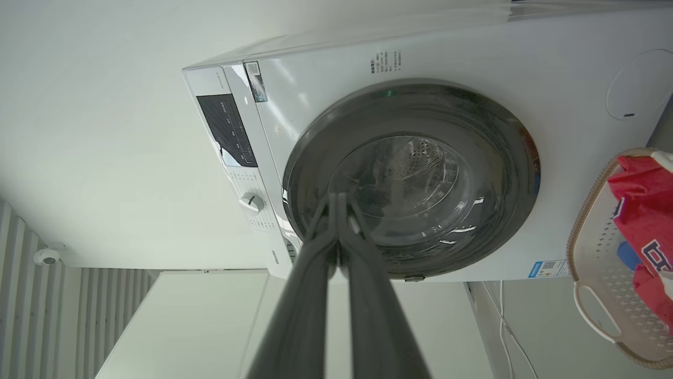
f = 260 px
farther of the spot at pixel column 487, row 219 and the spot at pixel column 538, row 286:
spot at pixel column 538, row 286
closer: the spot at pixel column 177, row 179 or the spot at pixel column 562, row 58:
spot at pixel column 562, row 58
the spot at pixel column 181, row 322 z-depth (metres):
1.329
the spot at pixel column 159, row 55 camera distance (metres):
0.855
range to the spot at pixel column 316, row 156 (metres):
0.457
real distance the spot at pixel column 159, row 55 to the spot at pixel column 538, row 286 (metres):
1.503
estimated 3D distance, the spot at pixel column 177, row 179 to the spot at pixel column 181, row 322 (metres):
0.766
